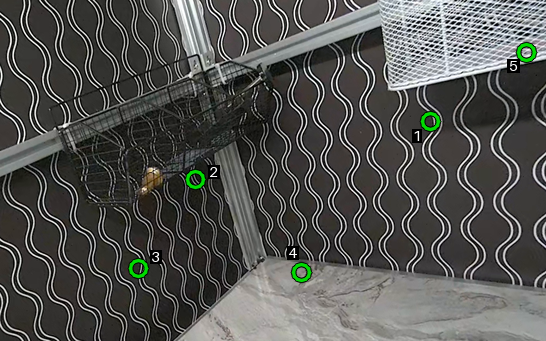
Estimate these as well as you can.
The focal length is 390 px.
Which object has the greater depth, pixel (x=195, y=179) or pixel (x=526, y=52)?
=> pixel (x=195, y=179)
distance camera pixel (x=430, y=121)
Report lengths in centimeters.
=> 68.1 cm
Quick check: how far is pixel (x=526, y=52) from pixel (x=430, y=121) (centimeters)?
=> 20.8 cm
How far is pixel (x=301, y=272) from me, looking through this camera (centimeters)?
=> 79.4 cm
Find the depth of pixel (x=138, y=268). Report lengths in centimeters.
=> 67.0 cm
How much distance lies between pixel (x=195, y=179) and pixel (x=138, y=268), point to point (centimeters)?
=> 22.0 cm
